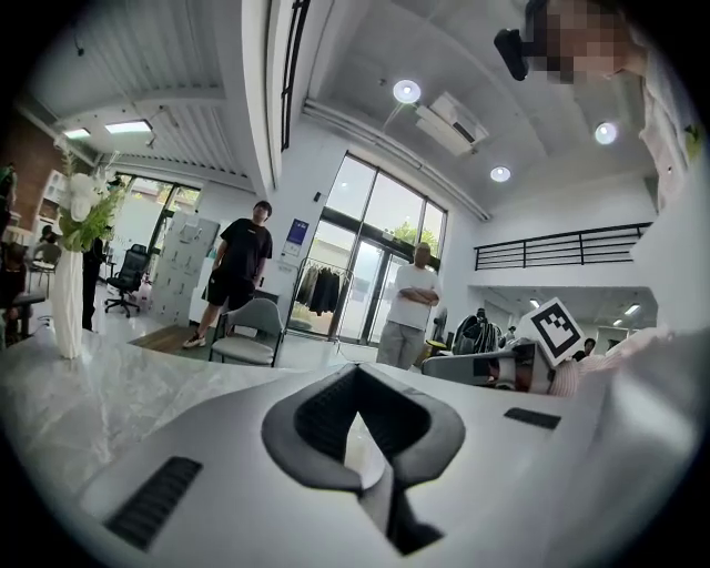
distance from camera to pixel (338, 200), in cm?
362.6 cm.
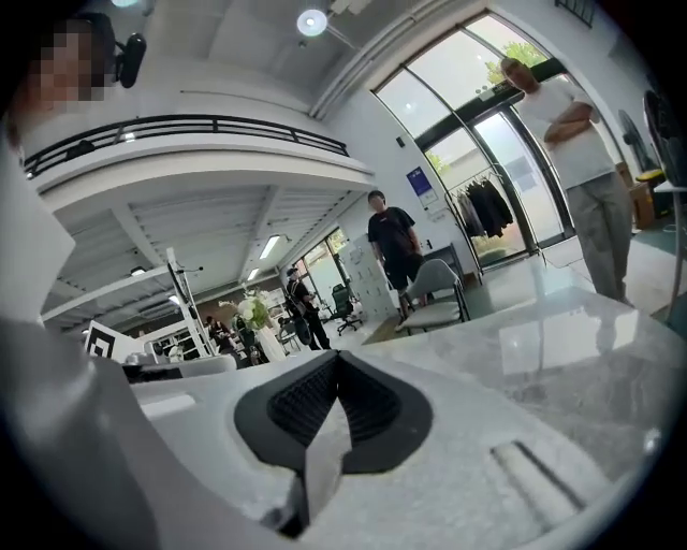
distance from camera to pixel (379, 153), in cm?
282.9 cm.
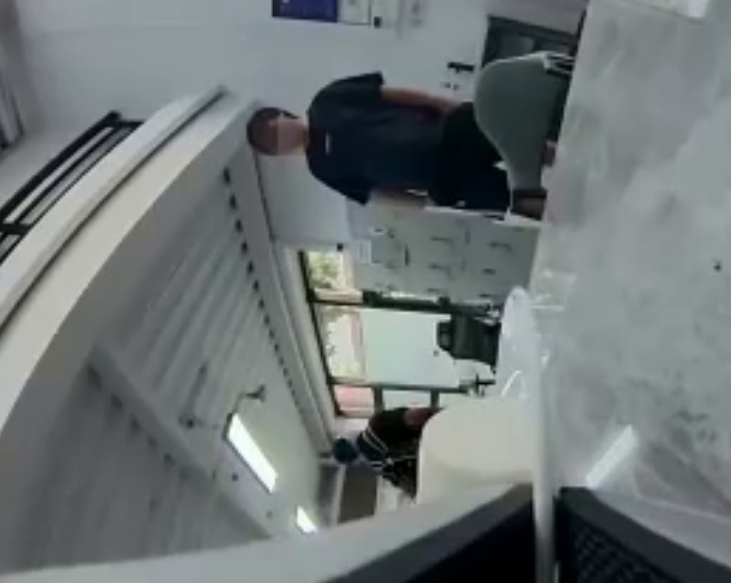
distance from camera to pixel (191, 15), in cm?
297.4 cm.
